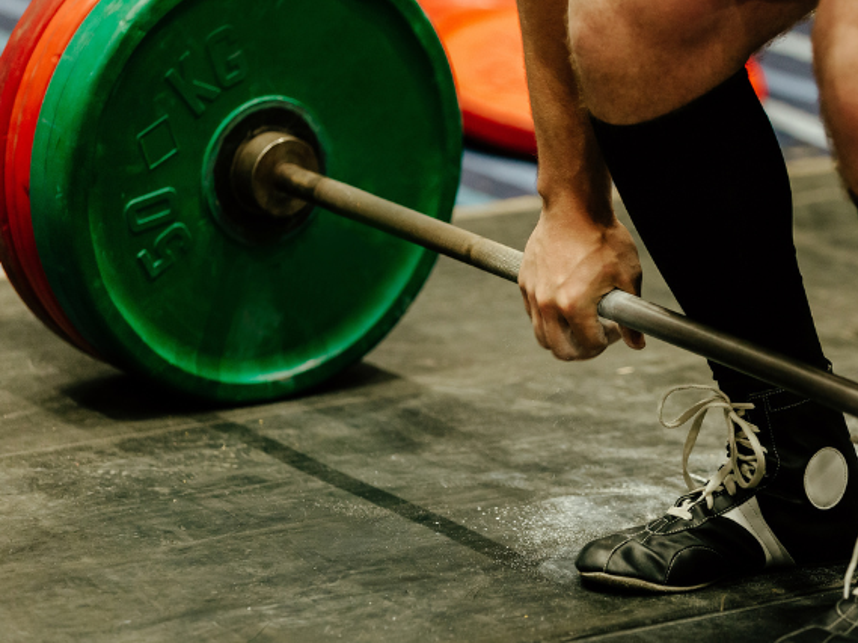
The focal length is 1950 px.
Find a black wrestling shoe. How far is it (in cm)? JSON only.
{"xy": [745, 501], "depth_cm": 158.9}
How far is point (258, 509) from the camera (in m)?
1.698
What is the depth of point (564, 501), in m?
1.736
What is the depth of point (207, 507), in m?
1.697
